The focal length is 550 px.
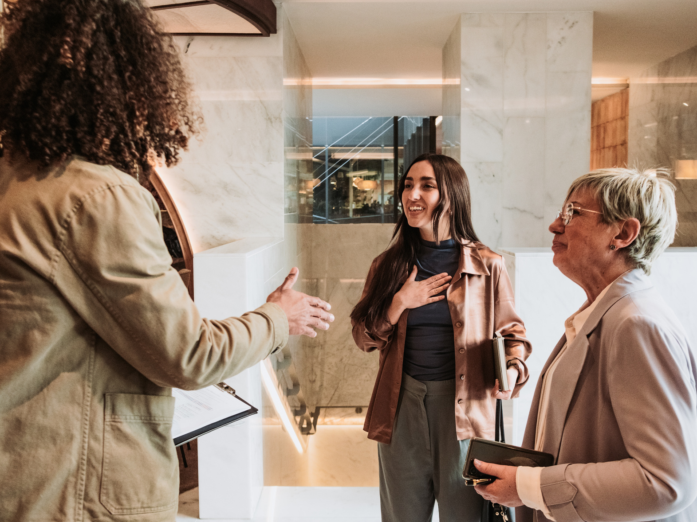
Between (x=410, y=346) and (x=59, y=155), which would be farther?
(x=410, y=346)

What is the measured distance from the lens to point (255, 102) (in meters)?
3.96

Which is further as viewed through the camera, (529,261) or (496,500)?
(529,261)

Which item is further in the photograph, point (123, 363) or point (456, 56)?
point (456, 56)

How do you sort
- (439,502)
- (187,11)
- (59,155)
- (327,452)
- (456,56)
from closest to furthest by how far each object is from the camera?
(59,155), (439,502), (187,11), (456,56), (327,452)

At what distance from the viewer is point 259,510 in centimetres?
304

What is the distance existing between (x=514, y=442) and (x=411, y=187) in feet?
4.81

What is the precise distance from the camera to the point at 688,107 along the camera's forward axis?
5.31m

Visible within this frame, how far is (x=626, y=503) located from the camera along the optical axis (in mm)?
986

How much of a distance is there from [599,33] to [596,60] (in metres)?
1.05

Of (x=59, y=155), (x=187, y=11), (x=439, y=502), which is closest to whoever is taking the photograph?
(x=59, y=155)

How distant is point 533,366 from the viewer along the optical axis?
2800 millimetres

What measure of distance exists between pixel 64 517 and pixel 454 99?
166 inches

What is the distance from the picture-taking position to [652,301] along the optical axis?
3.54ft

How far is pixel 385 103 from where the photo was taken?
25.0 feet

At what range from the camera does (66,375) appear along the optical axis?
0.92 meters

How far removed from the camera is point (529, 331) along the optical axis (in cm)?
276

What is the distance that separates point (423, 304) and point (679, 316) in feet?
5.48

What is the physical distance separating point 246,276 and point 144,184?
1889mm

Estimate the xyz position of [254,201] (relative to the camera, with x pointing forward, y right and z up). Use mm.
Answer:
(4011, -675, 431)

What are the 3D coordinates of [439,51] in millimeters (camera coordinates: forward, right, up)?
(5388, 890, 2052)

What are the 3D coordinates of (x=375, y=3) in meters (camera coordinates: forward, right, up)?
(3.94, 0.19, 1.84)

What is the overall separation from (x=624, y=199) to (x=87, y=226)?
3.41 feet
